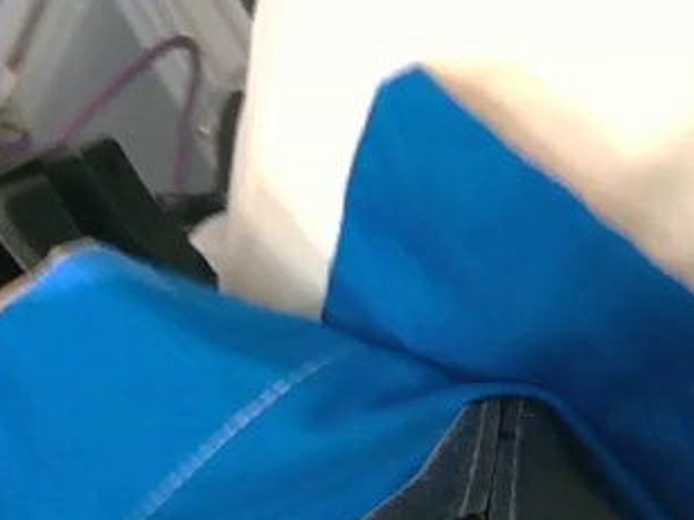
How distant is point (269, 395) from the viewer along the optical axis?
157mm

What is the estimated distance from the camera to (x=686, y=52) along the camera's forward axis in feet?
0.477

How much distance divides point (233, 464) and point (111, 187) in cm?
11.3

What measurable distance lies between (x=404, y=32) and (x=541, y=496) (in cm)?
10.4

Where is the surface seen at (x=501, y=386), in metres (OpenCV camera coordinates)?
(0.023, 0.019, 0.143)

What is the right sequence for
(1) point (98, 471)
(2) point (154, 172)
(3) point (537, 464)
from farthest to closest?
(2) point (154, 172)
(1) point (98, 471)
(3) point (537, 464)

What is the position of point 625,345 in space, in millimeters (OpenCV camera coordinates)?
(41, 13, 140)

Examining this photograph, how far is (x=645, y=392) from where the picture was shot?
138 mm

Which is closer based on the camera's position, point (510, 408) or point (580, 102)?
point (510, 408)

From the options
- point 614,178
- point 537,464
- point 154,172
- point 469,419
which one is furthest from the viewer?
point 154,172

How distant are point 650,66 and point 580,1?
0.056 feet

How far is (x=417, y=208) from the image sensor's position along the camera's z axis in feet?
0.531

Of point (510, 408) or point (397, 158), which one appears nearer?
point (510, 408)

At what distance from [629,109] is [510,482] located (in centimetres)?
7.3

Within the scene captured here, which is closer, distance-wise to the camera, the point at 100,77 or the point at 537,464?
the point at 537,464

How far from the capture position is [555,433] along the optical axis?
0.123 meters

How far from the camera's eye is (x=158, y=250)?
0.254 metres

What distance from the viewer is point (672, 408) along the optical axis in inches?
5.37

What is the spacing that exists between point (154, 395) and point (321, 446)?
1.33 inches

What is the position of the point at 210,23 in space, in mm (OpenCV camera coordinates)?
(-79, -144, 631)

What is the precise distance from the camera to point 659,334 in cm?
13.8

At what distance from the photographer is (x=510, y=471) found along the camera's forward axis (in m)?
0.106

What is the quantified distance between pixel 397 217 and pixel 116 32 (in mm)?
584
